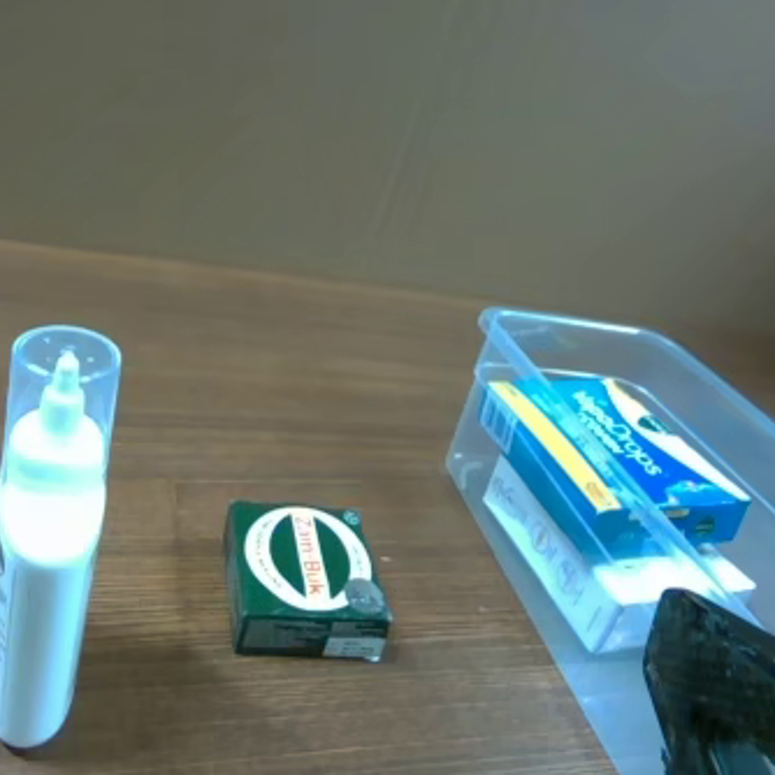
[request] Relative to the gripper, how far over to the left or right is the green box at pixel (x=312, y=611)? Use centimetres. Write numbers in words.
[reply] Right one centimetre.
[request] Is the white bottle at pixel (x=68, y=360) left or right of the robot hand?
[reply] Left.
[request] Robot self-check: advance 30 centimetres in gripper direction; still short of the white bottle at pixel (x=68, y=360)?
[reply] No.
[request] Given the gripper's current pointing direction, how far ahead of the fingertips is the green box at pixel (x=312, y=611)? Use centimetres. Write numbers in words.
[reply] Fifteen centimetres.
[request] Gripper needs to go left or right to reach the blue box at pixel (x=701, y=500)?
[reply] Right.
